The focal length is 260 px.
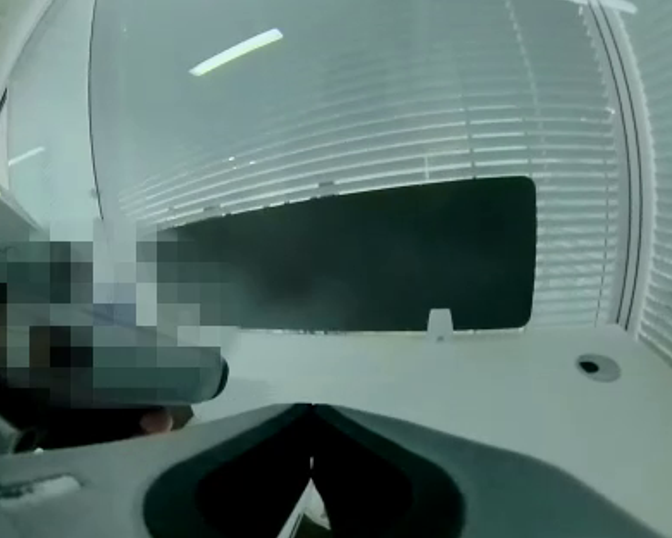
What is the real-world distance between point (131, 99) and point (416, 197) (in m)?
0.720

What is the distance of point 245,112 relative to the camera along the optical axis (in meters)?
0.428

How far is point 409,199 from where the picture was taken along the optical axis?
1.166 ft

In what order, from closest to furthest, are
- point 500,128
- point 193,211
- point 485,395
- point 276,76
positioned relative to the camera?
1. point 485,395
2. point 500,128
3. point 276,76
4. point 193,211

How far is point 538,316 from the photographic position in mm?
366

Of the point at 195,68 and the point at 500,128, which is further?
the point at 195,68

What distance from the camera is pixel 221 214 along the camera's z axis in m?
0.447

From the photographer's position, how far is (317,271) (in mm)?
421

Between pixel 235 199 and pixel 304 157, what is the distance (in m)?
0.161

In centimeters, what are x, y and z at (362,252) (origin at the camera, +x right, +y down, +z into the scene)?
(4.1, -2.5, 39.4)

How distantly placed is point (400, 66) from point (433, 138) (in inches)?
5.07

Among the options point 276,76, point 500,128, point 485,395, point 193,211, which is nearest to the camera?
point 485,395

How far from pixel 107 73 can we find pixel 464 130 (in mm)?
913

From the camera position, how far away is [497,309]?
1.196ft

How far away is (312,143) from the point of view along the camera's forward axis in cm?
41.4

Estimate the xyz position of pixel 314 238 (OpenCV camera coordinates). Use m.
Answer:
(-0.034, -0.048, 0.408)

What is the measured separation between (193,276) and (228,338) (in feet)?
0.494

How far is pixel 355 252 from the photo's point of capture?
1.302ft

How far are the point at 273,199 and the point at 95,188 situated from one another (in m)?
0.604

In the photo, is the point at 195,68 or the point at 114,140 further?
the point at 114,140

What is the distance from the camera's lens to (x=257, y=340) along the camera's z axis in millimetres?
471

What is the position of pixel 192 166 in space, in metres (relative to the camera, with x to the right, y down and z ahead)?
(-0.303, -0.221, 0.482)

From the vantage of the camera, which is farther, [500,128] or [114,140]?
[114,140]
